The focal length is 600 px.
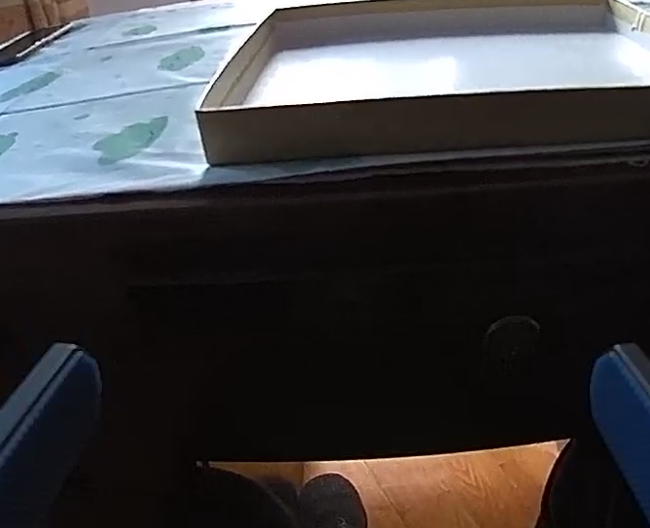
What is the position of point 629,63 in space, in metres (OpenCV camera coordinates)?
(0.231, -0.146, 0.389)

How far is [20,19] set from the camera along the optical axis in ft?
3.20

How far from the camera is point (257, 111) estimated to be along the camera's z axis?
0.28 meters

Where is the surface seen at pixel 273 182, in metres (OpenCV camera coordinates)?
(-0.024, -0.039, 0.282)

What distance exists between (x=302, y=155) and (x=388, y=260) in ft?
0.22

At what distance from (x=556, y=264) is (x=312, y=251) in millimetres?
117

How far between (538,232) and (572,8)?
332 mm

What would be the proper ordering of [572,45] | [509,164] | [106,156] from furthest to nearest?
[572,45]
[106,156]
[509,164]

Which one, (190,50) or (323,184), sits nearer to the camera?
(323,184)

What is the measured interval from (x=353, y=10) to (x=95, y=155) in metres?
0.28

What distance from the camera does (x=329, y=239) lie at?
275 millimetres

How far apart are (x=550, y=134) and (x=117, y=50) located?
18.71 inches

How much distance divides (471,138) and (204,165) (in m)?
0.14

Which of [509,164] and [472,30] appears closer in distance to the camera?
[509,164]

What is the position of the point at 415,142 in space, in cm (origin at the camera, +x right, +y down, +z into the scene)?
(4.4, -5.8, 28.1)

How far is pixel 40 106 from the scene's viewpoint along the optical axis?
0.45m

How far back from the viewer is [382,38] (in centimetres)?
50.0

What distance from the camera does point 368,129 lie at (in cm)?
28.1

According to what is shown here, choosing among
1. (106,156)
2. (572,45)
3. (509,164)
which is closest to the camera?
(509,164)

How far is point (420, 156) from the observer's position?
27.7 cm

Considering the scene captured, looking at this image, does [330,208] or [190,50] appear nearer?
[330,208]

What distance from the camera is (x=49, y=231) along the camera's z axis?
28.4cm

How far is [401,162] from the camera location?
273mm
